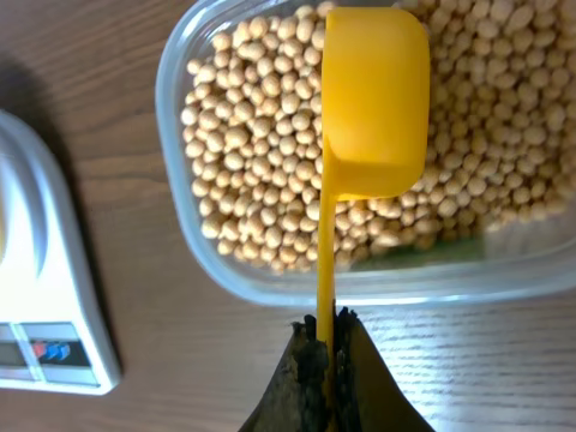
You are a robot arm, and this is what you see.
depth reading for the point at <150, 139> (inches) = 10.0
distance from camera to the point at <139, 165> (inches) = 10.3
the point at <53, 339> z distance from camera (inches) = 11.8
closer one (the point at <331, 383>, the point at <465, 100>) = point at <331, 383>
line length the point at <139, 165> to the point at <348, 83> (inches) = 7.5
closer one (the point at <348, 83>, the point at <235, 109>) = point at <348, 83>
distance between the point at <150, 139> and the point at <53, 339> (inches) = 6.7
